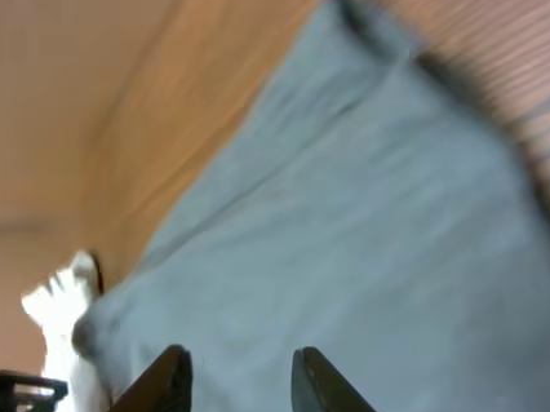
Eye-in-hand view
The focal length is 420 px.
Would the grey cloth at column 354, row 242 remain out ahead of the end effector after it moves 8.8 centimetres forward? Yes
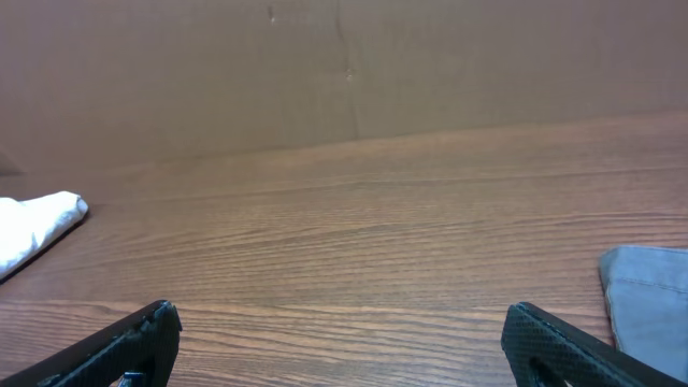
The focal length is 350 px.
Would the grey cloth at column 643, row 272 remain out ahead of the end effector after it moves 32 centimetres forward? No
